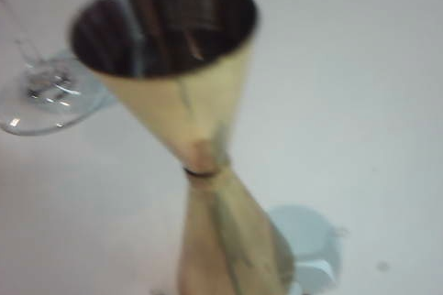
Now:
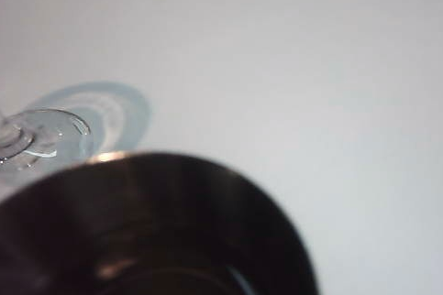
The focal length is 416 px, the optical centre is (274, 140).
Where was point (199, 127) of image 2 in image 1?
hidden
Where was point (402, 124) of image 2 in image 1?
[358, 57]
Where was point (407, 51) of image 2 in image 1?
[364, 6]
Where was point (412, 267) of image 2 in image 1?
[362, 148]
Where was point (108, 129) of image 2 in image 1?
hidden
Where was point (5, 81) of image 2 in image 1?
[29, 41]
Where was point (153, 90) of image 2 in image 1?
hidden
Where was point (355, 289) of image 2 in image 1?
[320, 164]
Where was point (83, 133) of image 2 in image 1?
hidden
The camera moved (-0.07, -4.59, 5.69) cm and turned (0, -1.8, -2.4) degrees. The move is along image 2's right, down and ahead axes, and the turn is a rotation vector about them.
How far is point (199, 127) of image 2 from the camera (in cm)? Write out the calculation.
In image 1: hidden, so can't triangulate
Depth ≈ 23.7 cm
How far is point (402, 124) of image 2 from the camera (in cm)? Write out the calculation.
In image 1: (358, 57)
Lens distortion: small
With the camera's turn undone = (358, 57) rotated by (0, 1.8, 2.4) degrees = (375, 60)
Shift in y = 60 − 124 = -64 px
Pixels from centre = 60 − 140 = -80 px
Depth = (focal length × move down − pixels from centre × move ahead) / shift = (416 × (-4.59) − (-80) × 5.69) / (-64) = (-1909.44 − (-455.2)) / (-64) = -1454.24 / (-64) = 22.7 cm
